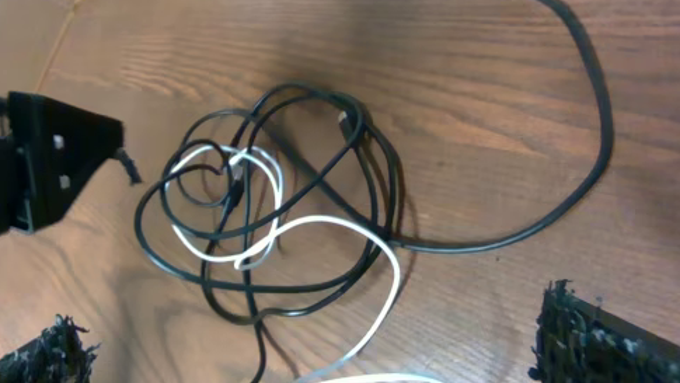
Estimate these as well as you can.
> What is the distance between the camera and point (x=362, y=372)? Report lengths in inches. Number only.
11
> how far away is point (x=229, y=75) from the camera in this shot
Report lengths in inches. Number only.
18
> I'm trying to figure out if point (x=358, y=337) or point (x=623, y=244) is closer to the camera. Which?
point (x=623, y=244)
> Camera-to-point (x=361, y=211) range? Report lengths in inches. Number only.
13
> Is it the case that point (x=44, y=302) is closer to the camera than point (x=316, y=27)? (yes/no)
No.
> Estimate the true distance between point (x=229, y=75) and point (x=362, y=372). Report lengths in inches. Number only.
12
